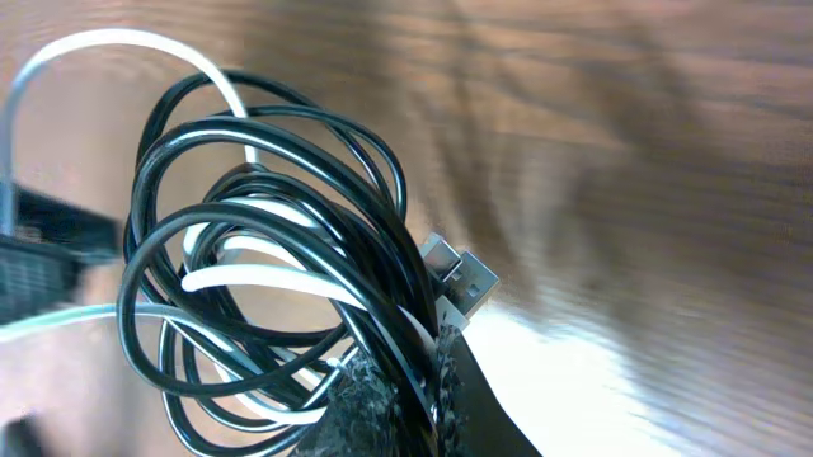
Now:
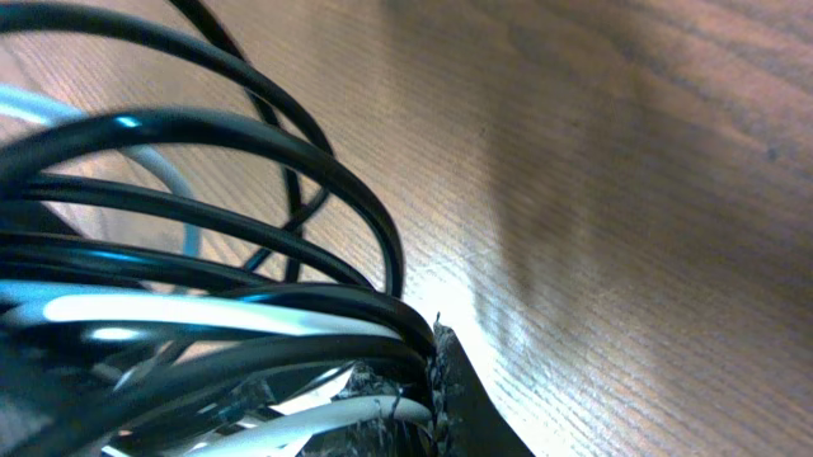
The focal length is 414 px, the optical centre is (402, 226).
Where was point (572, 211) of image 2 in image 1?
[499, 249]
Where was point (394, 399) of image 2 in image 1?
moved
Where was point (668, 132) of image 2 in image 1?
[561, 157]
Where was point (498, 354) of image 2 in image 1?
hidden
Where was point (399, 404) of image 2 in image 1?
moved
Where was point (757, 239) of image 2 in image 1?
[663, 236]
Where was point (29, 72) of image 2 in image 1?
hidden
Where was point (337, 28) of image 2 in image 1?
hidden
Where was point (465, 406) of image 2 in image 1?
on the gripper
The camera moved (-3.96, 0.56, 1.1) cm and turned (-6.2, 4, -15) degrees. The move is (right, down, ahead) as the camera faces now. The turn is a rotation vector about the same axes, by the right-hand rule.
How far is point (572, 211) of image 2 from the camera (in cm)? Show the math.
Match in image 1: (499, 249)
Lens distortion: small
With the camera's turn undone = (499, 249) rotated by (6.2, -4, 15) degrees = (466, 225)
Disparity in x = 466 - 572 = -106 px
Pixels from centre = 466 - 402 = 64 px
Depth = (focal length * move right - pixels from centre * move ahead) / disparity = (414 * (-3.96) - 64 * 1.1) / (-106) = (-1639.44 - 70.4) / (-106) = -1709.84 / (-106) = 16.1 cm
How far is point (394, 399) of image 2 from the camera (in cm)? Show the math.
Match in image 1: it moved, so can't triangulate
Depth: about 7.3 cm
